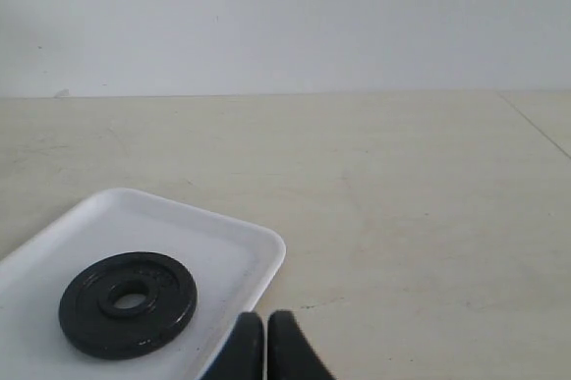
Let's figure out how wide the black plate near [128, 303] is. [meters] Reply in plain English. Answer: Measured across, the black plate near [128, 303] comes to 0.091 m.
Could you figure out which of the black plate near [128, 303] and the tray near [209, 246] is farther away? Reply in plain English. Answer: Of the black plate near [128, 303] and the tray near [209, 246], the one with the larger depth is the tray.
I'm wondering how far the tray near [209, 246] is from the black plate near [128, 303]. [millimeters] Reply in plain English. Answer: Measured in 3D, the distance from the black plate near [128, 303] to the tray near [209, 246] is 84 mm.
